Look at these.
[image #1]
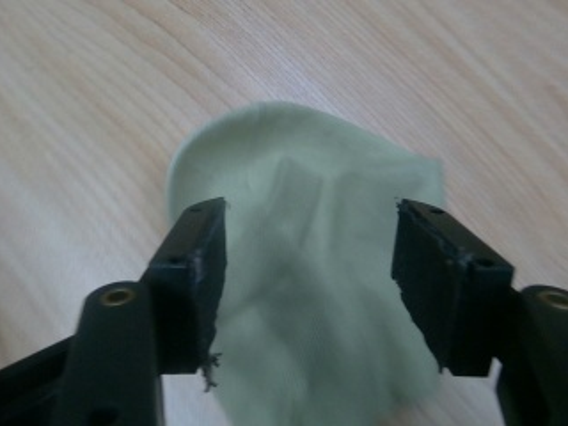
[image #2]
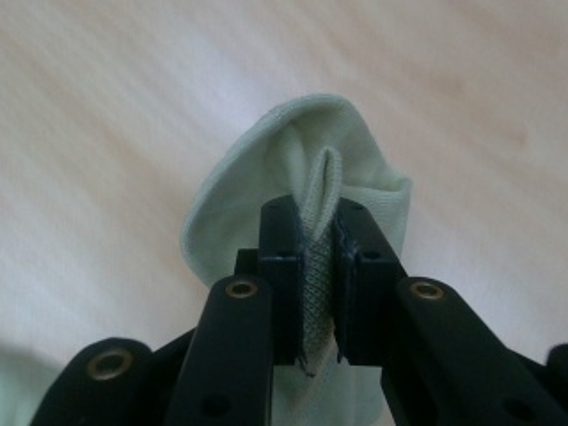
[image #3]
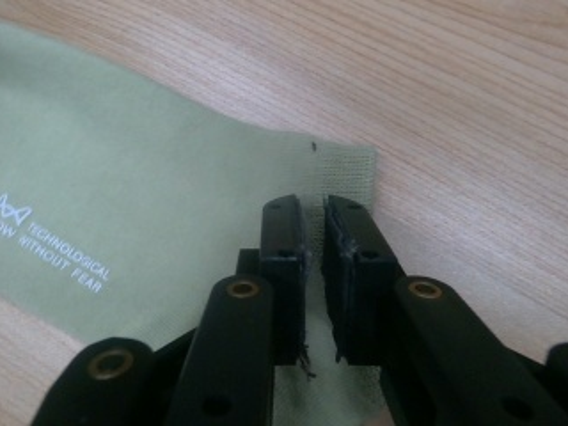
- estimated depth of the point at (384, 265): 2.9 inches
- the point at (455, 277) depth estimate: 4.5 inches
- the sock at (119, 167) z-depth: 3.8 inches
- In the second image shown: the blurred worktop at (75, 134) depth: 6.8 inches
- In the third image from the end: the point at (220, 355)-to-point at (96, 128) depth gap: 1.3 inches
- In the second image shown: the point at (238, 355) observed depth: 2.2 inches
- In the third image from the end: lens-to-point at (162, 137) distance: 6.1 inches
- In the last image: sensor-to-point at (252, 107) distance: 4.9 inches
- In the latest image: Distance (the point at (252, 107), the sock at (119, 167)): 1.9 inches
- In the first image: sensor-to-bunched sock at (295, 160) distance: 5.5 inches
